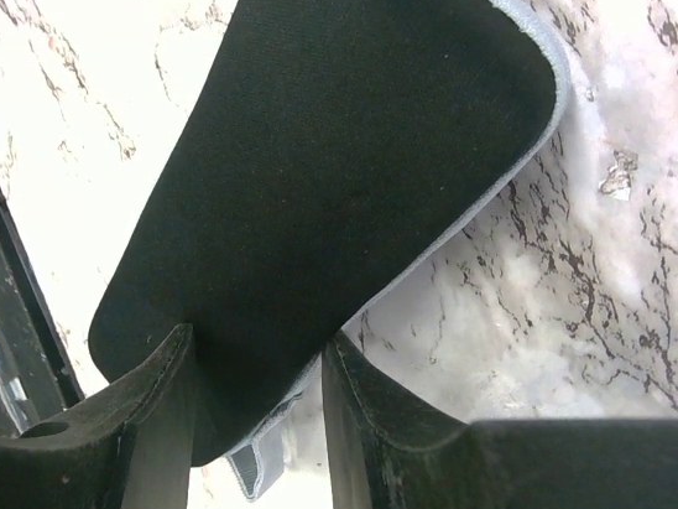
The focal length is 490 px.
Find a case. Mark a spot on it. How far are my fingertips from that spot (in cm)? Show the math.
Where the fingertips would meet: pixel (265, 336), depth ≈ 14.9 cm
Case: pixel (345, 160), depth ≈ 10.7 cm
Ahead = object depth - fingertip depth = 10.7 - 14.9 = -4.2 cm
Right of the fingertips ≈ 1.9 cm
Down from the fingertips ≈ -4.4 cm
Distance = √(ahead² + right² + down²) = √((-4.2)² + 1.9² + (-4.4)²) = 6.4 cm
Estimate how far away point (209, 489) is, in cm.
24.1
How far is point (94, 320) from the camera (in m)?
0.171
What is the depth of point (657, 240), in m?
0.117
